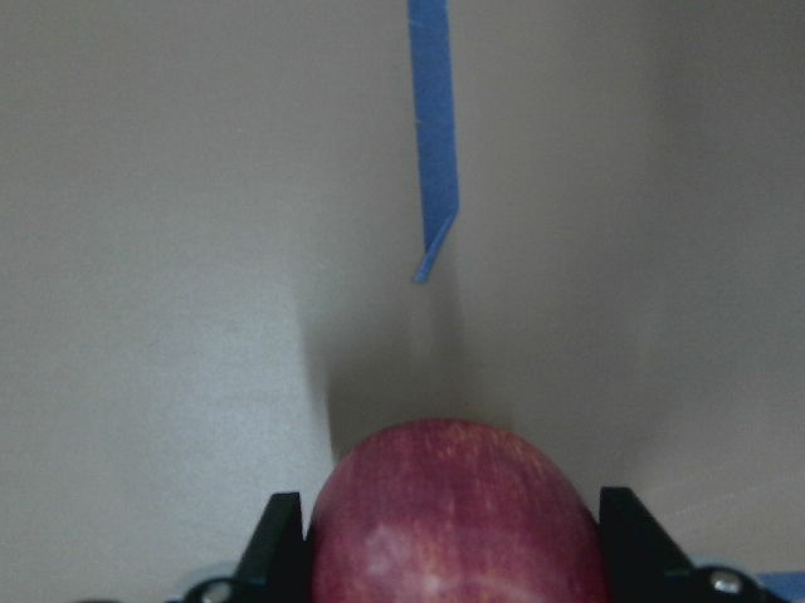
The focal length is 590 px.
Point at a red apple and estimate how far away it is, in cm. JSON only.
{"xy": [443, 509], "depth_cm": 11.9}
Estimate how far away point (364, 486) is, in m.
0.13
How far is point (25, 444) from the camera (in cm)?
17.2
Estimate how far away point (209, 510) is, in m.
0.17
